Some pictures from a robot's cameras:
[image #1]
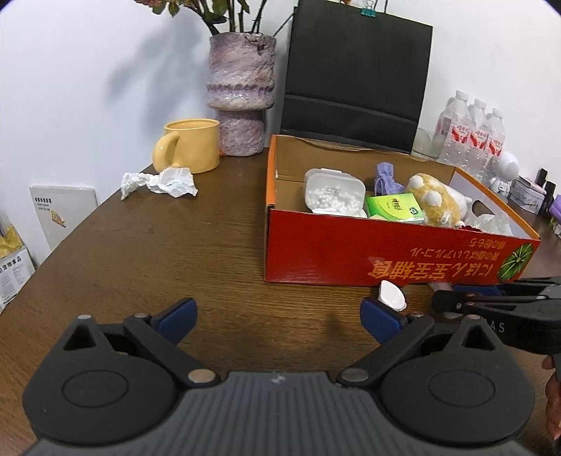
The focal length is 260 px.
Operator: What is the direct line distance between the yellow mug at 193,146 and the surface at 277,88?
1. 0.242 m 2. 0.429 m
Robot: 1. 0.242 m
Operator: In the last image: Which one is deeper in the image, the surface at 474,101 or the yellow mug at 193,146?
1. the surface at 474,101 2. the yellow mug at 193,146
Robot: 1. the surface at 474,101
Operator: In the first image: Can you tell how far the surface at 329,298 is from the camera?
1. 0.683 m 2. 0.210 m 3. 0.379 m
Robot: 2. 0.210 m
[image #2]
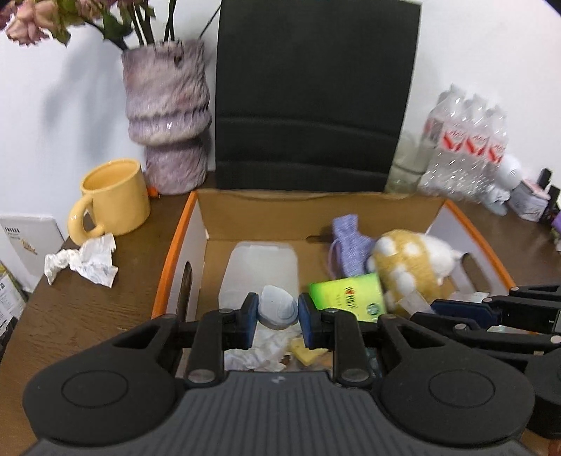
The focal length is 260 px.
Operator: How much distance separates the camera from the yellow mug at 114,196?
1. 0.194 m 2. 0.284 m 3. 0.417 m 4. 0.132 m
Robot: 2. 0.284 m
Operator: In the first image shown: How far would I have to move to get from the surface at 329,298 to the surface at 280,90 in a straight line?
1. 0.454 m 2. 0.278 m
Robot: 1. 0.454 m
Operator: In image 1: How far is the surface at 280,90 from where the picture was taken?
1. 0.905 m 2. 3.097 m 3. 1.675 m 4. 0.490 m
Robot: 4. 0.490 m
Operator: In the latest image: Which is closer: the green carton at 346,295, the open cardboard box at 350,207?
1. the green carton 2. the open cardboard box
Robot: 1. the green carton
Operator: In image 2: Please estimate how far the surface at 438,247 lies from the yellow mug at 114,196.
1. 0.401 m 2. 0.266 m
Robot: 1. 0.401 m
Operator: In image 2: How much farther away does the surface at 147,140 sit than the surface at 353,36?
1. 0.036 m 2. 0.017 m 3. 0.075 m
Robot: 3. 0.075 m
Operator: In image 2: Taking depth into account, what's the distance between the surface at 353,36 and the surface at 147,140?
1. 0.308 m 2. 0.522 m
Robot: 1. 0.308 m
